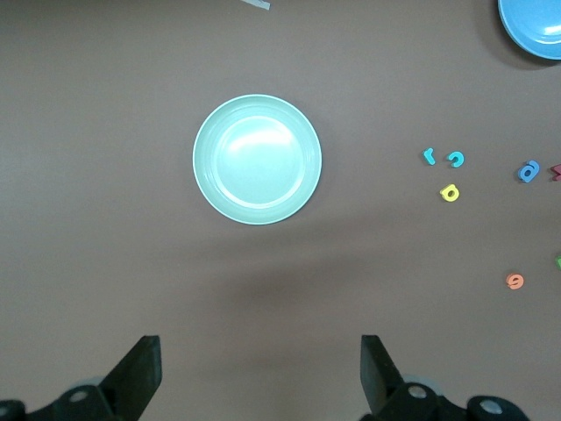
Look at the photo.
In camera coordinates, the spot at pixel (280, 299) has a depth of 58.0 cm.
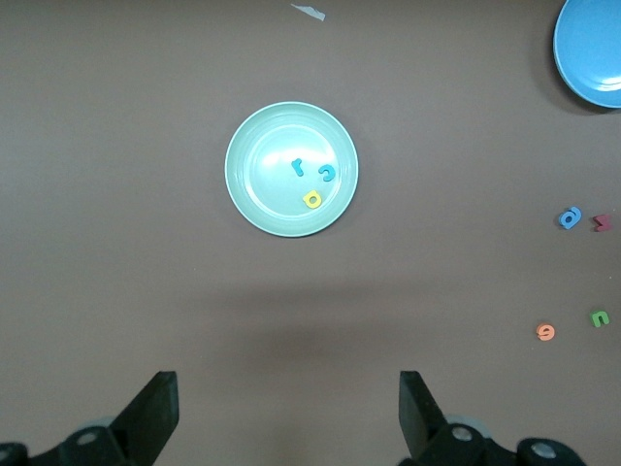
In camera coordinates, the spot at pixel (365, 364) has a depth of 61.1 cm.
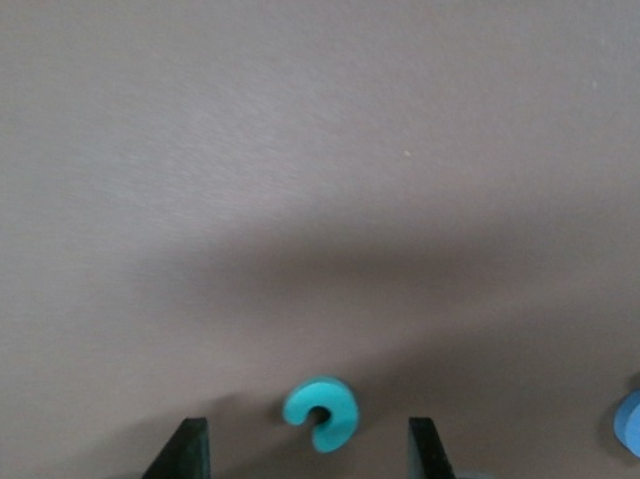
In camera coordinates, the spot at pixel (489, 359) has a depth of 18.1 cm.
